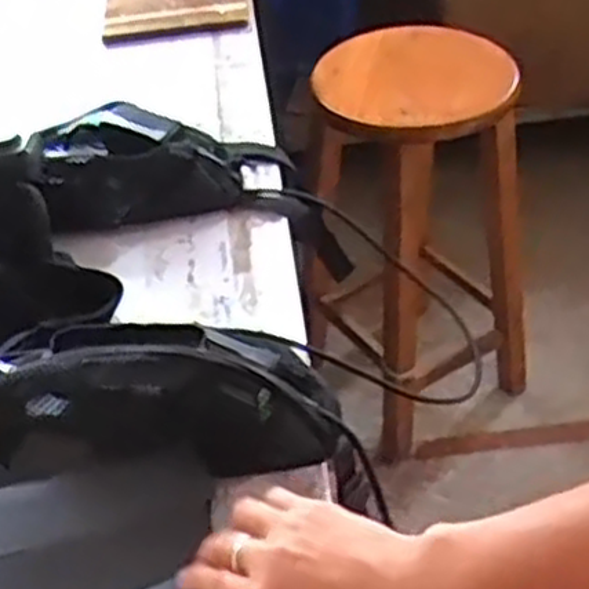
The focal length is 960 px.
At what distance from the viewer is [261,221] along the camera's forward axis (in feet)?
2.866

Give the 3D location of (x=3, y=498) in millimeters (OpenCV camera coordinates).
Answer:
(-181, 127, 595)

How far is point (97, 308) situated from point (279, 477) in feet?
0.733

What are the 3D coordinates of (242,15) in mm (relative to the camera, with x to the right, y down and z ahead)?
(-65, -344, 1175)

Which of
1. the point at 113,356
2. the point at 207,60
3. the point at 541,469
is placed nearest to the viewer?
the point at 113,356

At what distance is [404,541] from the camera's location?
504 millimetres

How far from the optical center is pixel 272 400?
62.8 cm

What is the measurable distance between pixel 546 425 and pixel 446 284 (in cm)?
29.7

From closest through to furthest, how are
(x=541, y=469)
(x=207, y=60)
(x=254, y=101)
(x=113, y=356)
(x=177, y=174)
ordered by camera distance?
1. (x=113, y=356)
2. (x=177, y=174)
3. (x=254, y=101)
4. (x=207, y=60)
5. (x=541, y=469)

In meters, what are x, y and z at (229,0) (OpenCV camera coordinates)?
(-0.082, -0.370, 1.198)

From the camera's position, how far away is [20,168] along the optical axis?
0.825 metres

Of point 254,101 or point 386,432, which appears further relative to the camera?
point 386,432

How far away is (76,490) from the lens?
60.1 cm

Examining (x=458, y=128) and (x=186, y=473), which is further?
(x=458, y=128)

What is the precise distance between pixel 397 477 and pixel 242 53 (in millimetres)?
798

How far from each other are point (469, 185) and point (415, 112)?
285 mm

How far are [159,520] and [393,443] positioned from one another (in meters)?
1.102

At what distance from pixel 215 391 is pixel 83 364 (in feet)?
0.291

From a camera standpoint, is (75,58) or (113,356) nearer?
(113,356)

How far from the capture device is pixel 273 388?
0.616 meters

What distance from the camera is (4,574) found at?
1.830ft

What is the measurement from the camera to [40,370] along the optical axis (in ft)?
2.091

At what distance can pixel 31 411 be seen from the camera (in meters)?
0.646
